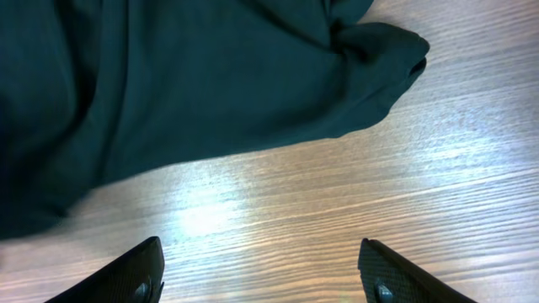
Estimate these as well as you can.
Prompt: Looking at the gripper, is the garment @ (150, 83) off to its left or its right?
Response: left

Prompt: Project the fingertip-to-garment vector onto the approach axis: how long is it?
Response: roughly 17 cm

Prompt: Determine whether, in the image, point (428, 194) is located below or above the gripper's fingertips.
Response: above

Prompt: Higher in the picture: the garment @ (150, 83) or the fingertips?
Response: the garment @ (150, 83)

